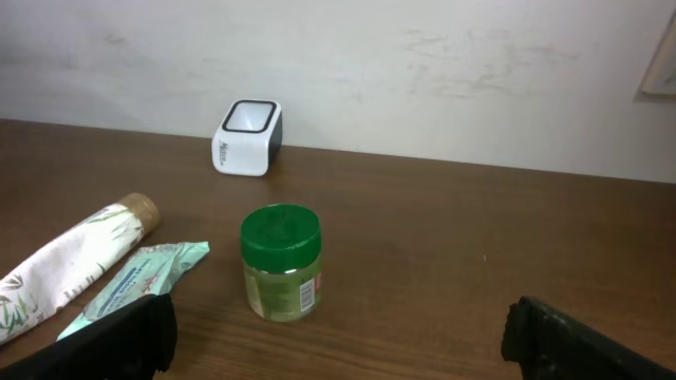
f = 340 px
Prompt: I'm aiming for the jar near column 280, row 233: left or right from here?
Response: Left.

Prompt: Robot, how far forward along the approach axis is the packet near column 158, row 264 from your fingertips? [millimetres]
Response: 175 mm.

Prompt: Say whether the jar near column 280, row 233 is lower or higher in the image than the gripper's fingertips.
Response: Higher.

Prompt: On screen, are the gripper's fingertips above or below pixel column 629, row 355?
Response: Above.

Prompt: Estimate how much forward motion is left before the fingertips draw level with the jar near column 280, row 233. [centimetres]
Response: 16.3 cm.

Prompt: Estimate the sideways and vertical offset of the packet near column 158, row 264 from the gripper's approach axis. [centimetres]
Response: Left by 15.8 cm, down by 11.6 cm.

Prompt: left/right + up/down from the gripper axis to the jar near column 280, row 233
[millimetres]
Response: Left by 45 mm, down by 75 mm.

